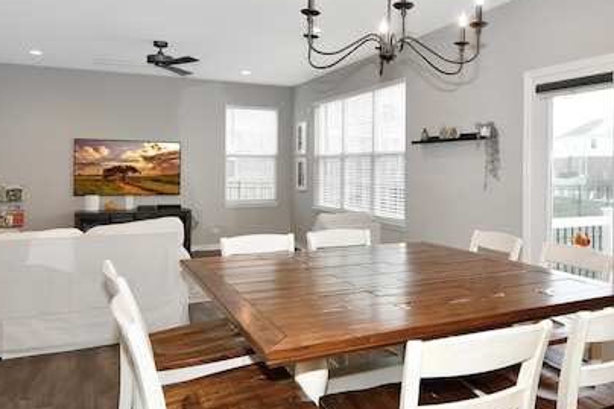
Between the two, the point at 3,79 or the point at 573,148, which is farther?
the point at 3,79

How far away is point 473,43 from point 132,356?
391 cm

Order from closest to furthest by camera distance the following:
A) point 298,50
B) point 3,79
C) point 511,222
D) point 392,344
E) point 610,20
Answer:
point 392,344, point 610,20, point 511,222, point 298,50, point 3,79

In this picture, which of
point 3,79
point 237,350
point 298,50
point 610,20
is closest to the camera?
point 237,350

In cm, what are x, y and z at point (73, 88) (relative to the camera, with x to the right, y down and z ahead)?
(-319, -162, 772)

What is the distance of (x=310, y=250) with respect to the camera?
305 centimetres

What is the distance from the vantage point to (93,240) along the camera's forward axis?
4043mm

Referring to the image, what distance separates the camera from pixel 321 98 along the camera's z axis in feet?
25.1

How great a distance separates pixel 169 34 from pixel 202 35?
1.08 feet

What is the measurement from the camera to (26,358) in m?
3.95

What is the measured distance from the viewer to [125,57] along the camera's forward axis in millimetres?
6747

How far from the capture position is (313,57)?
6.37 m

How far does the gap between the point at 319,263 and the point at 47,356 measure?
247cm

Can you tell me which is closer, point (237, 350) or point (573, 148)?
point (237, 350)

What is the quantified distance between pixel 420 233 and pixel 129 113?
4855 millimetres

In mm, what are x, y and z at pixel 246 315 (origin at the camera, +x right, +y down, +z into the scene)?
(-174, 334, 1649)

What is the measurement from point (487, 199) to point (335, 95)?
137 inches

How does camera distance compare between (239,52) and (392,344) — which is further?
(239,52)

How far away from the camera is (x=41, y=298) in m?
3.96

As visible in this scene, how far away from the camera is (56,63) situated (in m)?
7.31

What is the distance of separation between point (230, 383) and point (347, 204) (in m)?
5.23

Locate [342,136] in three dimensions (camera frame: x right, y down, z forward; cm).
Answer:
(50, -93, 709)

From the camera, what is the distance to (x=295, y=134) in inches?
342
